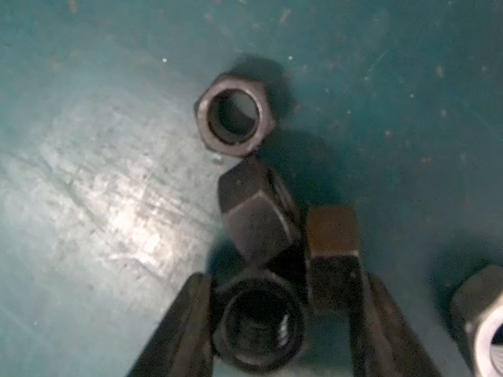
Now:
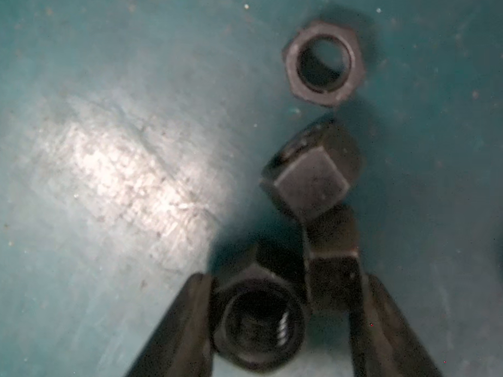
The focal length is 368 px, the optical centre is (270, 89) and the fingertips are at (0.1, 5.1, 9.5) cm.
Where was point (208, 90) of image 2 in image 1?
[132, 142]
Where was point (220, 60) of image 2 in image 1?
[141, 112]
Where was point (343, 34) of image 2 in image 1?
[250, 87]
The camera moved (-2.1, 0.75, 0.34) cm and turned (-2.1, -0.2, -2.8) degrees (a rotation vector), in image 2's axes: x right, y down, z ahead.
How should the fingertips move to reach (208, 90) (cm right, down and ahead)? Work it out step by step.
Same point in image 1: (132, 142)
Lens distortion: small
Without the rotation = (132, 142) rotated by (2.1, 0.2, 2.8) degrees = (132, 122)
Disparity in x = 132 - 208 = -76 px
Pixels from centre = 132 - 270 = -138 px
Depth = (focal length * move right - pixels from centre * move ahead) / disparity = (368 * (-2.1) - (-138) * 0.34) / (-76) = (-772.8 - (-46.92)) / (-76) = -725.88 / (-76) = 9.6 cm
Right of the camera = (x - centre x) * depth / focal length = (208 - 270) * 9.6 / 368 = -1.6 cm
Down from the camera = (y - centre y) * depth / focal length = (90 - 89) * 9.6 / 368 = 0.0 cm
From the fingertips = (right, down, depth) - fingertips = (-1.6, 0.0, 9.6) - (0.1, 5.1, 9.5) = (-1.7, -5.1, 0.1) cm
Between the fingers? no
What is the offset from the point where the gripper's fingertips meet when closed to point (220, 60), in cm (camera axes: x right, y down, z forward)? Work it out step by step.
Same point in image 1: (141, 112)
Lens distortion: small
Without the rotation = (141, 112) rotated by (2.1, 0.2, 2.8) degrees = (142, 92)
Disparity in x = 142 - 220 = -78 px
Pixels from centre = 142 - 270 = -128 px
Depth = (focal length * move right - pixels from centre * move ahead) / disparity = (368 * (-2.1) - (-128) * 0.34) / (-78) = (-772.8 - (-43.52)) / (-78) = -729.28 / (-78) = 9.3 cm
Right of the camera = (x - centre x) * depth / focal length = (220 - 270) * 9.3 / 368 = -1.3 cm
Down from the camera = (y - centre y) * depth / focal length = (60 - 89) * 9.3 / 368 = -0.7 cm
From the fingertips = (right, down, depth) - fingertips = (-1.3, -0.7, 9.3) - (0.1, 5.1, 9.5) = (-1.4, -5.8, -0.2) cm
Between the fingers? no
